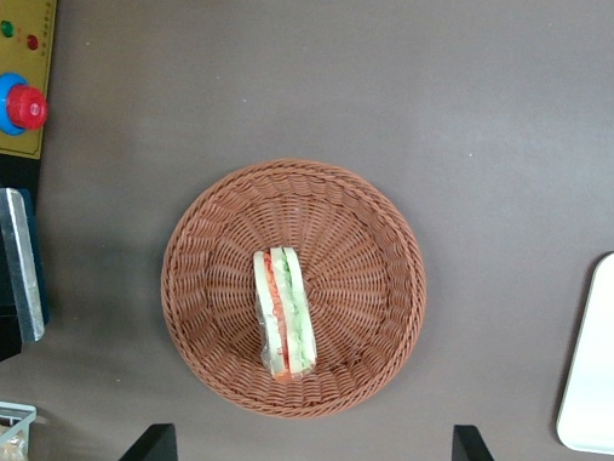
Which would take less wrapping paper to cover completely, the sandwich or the basket seen at [354, 244]?
The sandwich
Which item needs a wide doorway for the arm to carry it through, the sandwich or the basket seen at [354, 244]?
The basket
